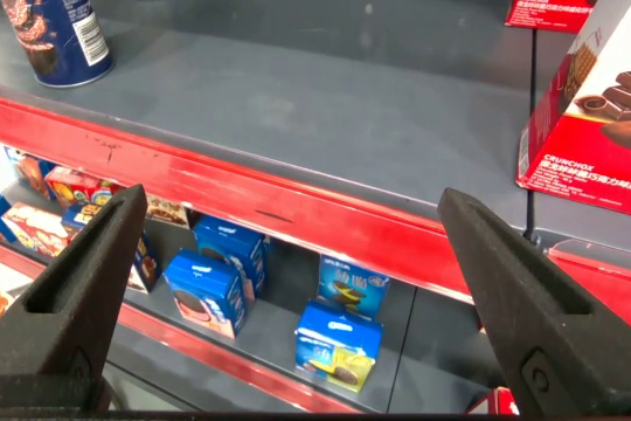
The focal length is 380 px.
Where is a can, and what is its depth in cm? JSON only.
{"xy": [55, 23], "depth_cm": 28.6}
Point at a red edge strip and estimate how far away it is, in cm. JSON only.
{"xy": [201, 350], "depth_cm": 64.3}
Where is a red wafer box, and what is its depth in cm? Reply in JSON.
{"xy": [562, 16], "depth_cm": 32.5}
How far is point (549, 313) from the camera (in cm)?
7.6
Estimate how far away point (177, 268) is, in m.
0.551
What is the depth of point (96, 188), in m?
0.670
